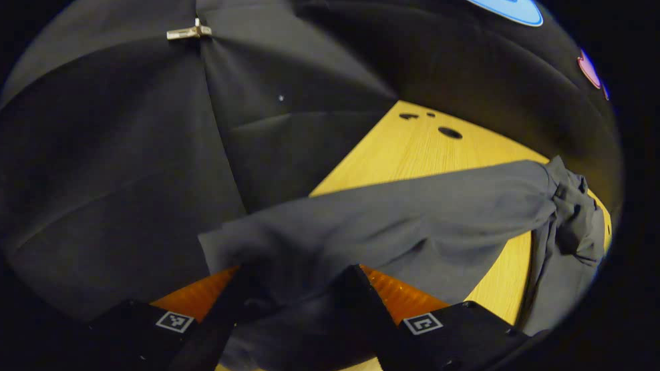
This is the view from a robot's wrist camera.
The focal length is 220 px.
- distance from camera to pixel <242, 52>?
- Looking through the camera, pixel <242, 52> is about 346 mm away.
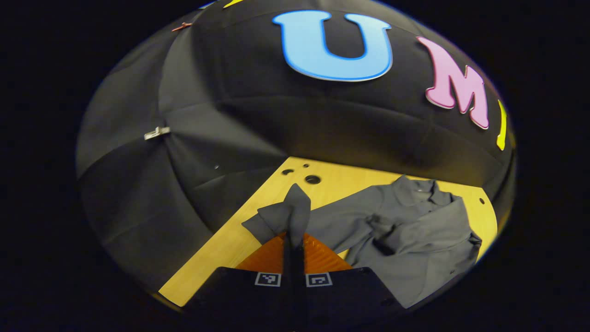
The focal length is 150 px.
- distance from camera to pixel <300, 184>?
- Looking through the camera, pixel <300, 184> is about 484 mm away.
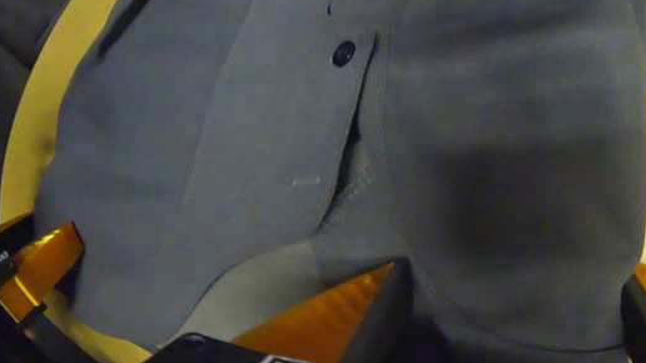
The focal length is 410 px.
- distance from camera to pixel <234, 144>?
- Looking through the camera, pixel <234, 144> is about 213 mm away.
